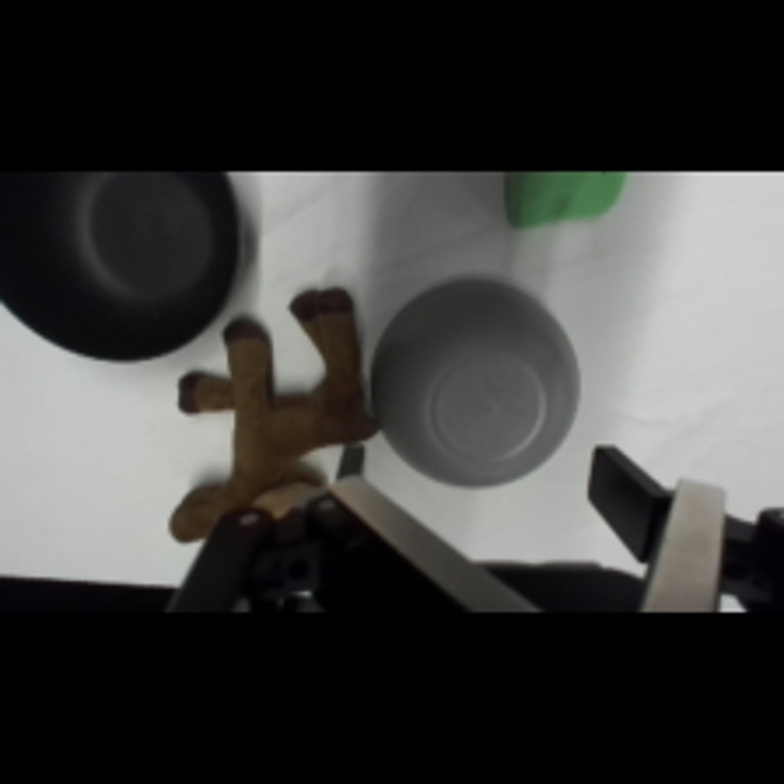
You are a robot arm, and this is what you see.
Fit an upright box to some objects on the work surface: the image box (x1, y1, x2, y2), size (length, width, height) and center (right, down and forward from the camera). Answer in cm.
- gray bowl: [371, 280, 581, 486]; [15.4, 15.0, 6.2]; [6.3, -0.7, 33.4] cm
- brown stuffed animal: [172, 290, 378, 542]; [19.4, 14.6, 5.2]; [-10.3, 1.8, 34.2] cm

